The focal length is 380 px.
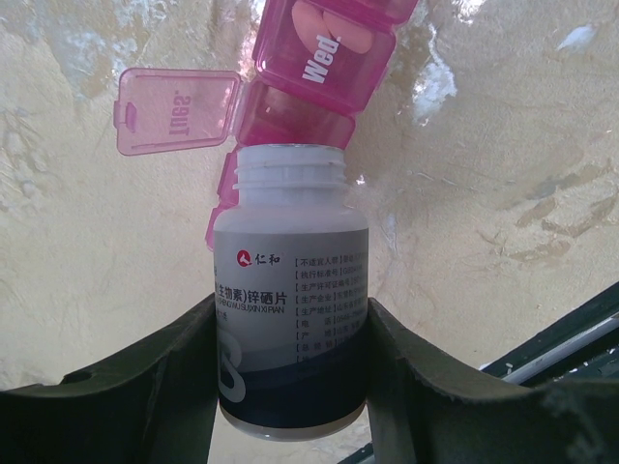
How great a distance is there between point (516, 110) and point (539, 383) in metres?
0.201

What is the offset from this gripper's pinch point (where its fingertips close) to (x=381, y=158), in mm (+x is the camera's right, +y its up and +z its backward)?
(36, 57, -12)

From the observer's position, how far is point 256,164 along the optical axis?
0.356 ft

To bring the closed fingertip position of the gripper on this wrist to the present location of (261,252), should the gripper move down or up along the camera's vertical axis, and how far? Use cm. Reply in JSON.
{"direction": "up", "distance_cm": 2.0}

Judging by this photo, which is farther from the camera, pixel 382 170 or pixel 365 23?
pixel 382 170

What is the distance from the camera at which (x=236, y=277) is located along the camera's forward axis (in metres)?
0.107

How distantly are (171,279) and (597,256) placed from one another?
0.753ft

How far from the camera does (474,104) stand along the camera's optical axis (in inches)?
5.55

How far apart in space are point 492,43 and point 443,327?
6.31 inches

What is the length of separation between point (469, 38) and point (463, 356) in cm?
19.5

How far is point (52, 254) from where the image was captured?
0.224 metres

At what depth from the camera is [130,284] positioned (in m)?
0.235

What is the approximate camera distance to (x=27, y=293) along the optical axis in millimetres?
253

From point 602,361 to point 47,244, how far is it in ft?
1.124

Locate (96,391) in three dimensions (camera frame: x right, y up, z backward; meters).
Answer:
(-0.033, -0.023, -0.055)

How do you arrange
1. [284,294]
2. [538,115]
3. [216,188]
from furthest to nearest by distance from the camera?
[216,188] > [538,115] > [284,294]

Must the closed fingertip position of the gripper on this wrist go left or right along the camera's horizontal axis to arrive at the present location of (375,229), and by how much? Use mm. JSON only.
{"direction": "right", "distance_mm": 38}

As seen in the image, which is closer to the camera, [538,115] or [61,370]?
[538,115]

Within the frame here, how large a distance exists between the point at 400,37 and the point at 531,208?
9.6cm

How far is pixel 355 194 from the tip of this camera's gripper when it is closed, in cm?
5.6

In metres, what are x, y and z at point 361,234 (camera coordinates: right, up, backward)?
(0.014, 0.000, -0.114)

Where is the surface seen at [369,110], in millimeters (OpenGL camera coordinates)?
(21, 48, -147)

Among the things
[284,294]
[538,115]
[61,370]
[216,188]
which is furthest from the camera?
[61,370]

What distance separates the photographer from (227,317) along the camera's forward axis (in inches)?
4.39

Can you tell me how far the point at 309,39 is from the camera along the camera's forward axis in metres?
0.113

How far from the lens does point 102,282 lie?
237mm
